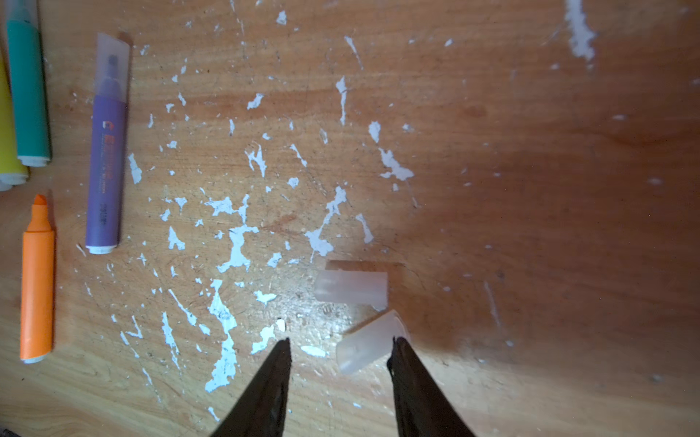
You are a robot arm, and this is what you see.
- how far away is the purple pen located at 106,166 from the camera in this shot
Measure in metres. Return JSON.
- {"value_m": 0.162}
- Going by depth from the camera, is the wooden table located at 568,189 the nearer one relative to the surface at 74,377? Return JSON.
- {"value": true}
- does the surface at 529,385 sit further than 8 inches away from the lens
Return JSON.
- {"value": false}
